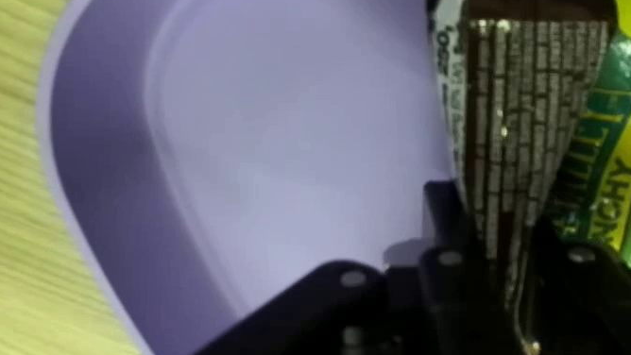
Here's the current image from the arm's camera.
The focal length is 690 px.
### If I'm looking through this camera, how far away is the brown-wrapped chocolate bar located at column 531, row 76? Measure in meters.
0.123 m

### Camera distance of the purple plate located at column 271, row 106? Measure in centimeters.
18.9 cm

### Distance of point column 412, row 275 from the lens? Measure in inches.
5.1 in

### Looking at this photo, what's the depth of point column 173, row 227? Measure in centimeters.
21.1 cm

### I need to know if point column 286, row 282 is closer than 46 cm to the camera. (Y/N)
Y

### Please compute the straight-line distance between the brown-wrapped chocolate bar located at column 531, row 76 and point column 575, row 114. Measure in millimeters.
12 mm

